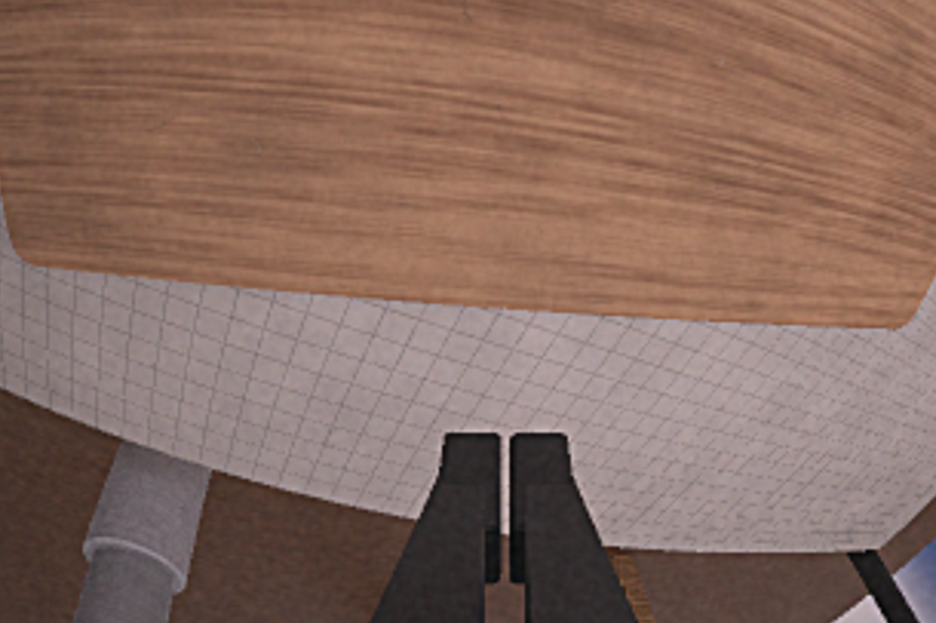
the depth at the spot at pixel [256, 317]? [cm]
27 centimetres
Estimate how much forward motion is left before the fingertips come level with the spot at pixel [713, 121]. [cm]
19 centimetres
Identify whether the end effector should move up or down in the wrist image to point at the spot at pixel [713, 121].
up
